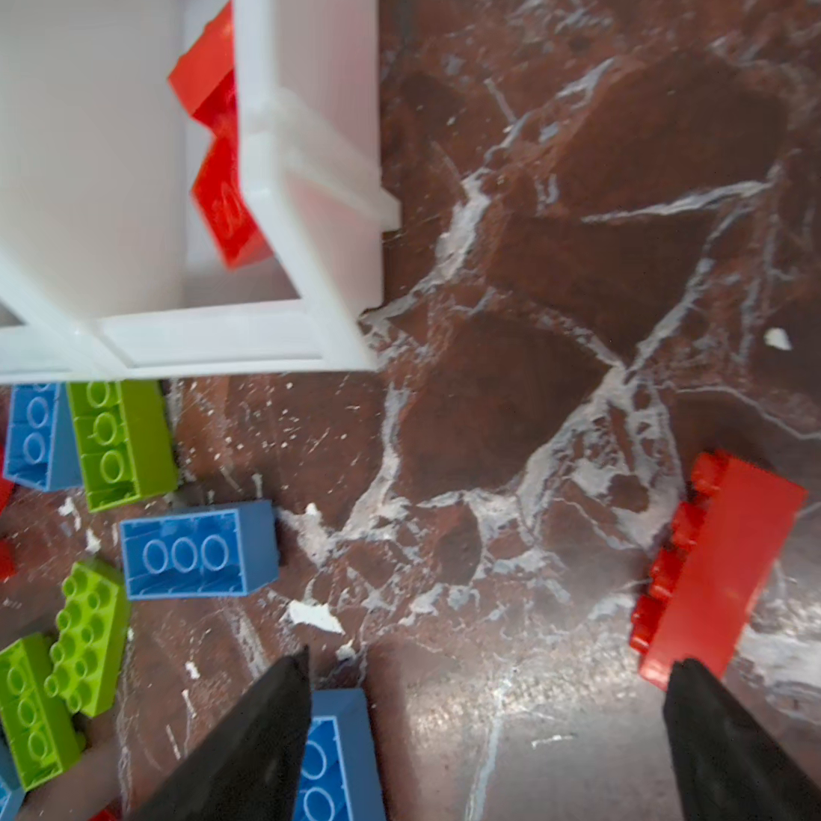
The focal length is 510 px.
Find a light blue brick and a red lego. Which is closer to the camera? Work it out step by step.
Light blue brick: pixel (203, 552), depth: about 20.3 cm
Red lego: pixel (711, 567), depth: about 13.7 cm
Compare the depths: 13.7 < 20.3
Closer: red lego
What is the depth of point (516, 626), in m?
0.19
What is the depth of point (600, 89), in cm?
17.6
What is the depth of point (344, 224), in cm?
16.1
